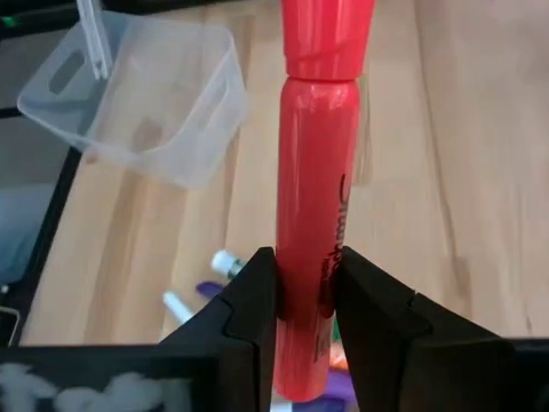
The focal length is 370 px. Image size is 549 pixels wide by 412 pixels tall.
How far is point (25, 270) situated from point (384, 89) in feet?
1.307

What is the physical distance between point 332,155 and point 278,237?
0.084 ft

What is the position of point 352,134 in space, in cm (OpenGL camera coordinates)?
(1.6, 1.5, -7.7)

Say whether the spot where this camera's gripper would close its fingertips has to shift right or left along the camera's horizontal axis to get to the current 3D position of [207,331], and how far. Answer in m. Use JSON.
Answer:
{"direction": "left", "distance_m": 0.022}

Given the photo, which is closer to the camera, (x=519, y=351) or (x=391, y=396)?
(x=519, y=351)

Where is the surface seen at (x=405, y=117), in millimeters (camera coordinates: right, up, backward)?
(123, 83, -348)

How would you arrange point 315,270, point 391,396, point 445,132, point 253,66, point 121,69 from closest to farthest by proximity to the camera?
point 391,396 < point 315,270 < point 445,132 < point 253,66 < point 121,69

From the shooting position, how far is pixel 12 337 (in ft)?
1.071

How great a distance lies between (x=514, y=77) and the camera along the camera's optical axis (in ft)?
1.118

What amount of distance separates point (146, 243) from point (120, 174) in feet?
0.302

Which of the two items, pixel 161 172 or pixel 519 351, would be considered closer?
pixel 519 351

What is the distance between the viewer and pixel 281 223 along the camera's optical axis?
0.087 m

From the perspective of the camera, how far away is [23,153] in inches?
65.56

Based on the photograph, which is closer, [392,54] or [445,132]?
[445,132]

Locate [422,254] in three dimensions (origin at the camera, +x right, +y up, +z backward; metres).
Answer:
(0.116, -0.038, -0.292)

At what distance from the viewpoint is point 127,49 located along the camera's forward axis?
1.583ft

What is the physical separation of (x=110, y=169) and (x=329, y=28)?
0.385 m

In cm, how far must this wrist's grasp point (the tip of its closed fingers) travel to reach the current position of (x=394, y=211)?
22.2

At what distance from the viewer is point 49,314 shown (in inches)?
13.43

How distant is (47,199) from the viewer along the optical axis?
40.2 cm

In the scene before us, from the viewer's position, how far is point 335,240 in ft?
0.287

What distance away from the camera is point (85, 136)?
429 mm

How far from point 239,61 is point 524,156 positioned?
0.305 m

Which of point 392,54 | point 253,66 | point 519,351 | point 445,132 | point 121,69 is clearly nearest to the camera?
point 519,351

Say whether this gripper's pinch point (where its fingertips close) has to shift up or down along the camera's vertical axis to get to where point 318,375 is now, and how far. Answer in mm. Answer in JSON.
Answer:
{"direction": "down", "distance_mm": 32}

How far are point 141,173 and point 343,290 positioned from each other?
34.1 cm

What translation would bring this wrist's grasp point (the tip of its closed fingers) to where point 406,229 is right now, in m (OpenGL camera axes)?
(0.097, -0.001, -0.194)
